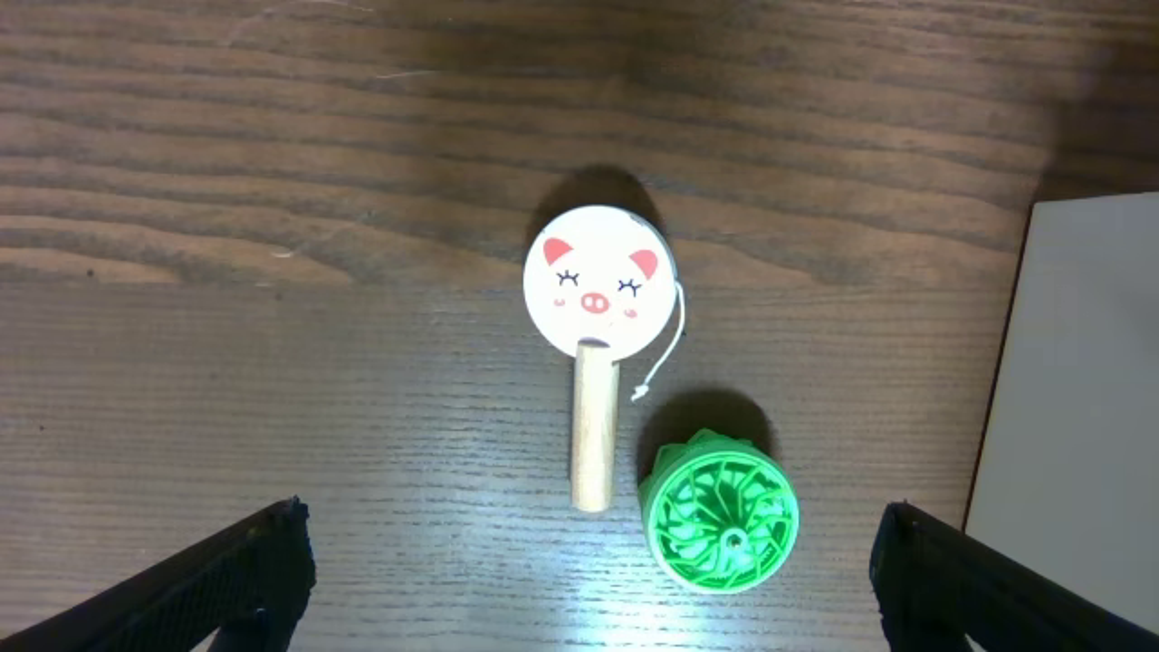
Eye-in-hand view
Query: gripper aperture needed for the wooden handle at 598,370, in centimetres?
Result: 1.5
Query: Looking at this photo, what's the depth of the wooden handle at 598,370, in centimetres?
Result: 19.1
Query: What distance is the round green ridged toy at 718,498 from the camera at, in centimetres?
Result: 19.1
